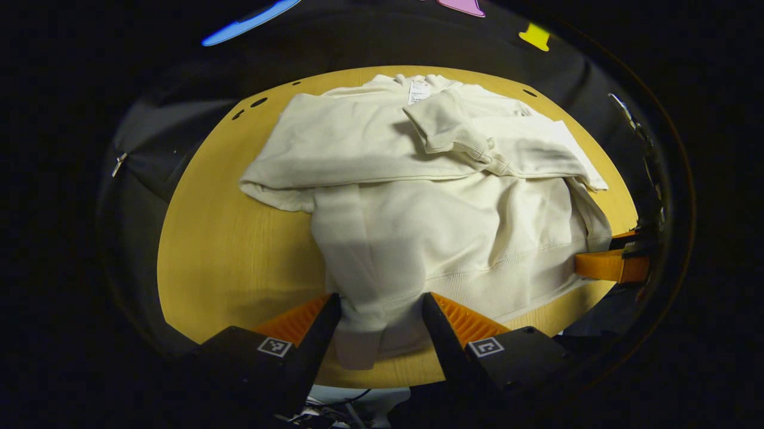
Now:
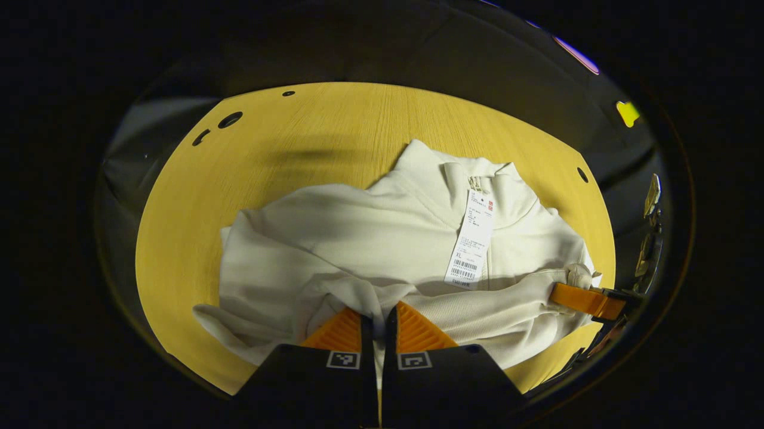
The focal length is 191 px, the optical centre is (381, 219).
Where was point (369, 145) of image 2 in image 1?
[355, 87]
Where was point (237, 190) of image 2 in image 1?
[276, 119]
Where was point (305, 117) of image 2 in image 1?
[313, 88]
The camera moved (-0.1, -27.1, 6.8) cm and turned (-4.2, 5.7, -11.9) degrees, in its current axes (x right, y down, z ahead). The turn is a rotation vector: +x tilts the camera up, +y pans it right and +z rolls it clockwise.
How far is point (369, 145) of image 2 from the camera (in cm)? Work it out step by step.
Same point in image 1: (355, 87)
Lens distortion: too large to triangulate
Depth ≈ 25.4 cm
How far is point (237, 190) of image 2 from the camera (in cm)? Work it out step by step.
Same point in image 1: (276, 119)
Lens distortion: too large to triangulate
Depth ≈ 21.0 cm
